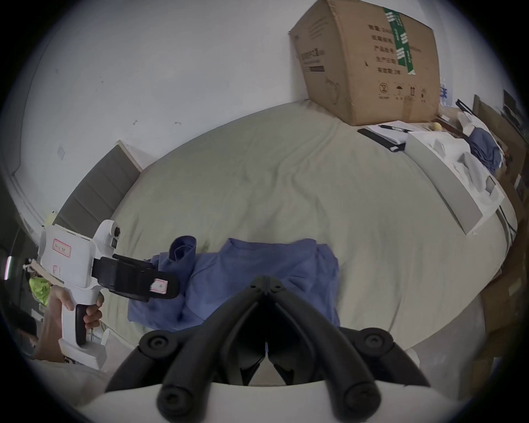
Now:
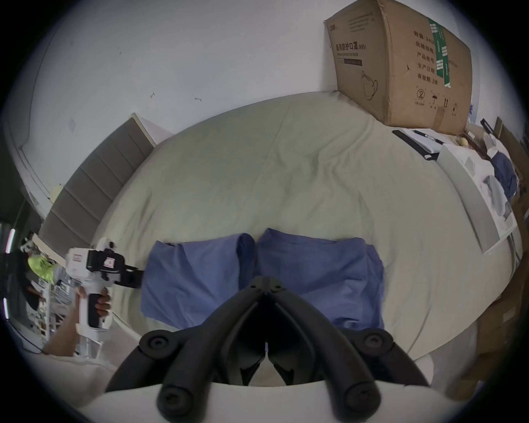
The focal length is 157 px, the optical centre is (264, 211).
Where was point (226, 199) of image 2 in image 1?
[199, 216]
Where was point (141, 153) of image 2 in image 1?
[128, 180]
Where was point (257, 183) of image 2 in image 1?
[225, 199]
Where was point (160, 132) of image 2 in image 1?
[145, 157]
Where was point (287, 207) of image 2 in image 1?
[248, 218]
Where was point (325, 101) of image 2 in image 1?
[294, 111]
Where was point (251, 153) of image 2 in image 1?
[222, 172]
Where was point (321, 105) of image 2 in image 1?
[290, 116]
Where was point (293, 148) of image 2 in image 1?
[258, 163]
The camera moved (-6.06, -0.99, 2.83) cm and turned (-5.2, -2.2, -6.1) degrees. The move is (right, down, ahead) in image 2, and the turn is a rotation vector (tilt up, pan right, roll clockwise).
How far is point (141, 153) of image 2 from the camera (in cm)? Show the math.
Match in image 1: (128, 180)
Lens distortion: too large to triangulate
Depth by eye ~ 94.2 cm
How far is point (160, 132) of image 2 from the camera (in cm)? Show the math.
Match in image 1: (145, 157)
Lens distortion: too large to triangulate
Depth by eye ~ 102.0 cm
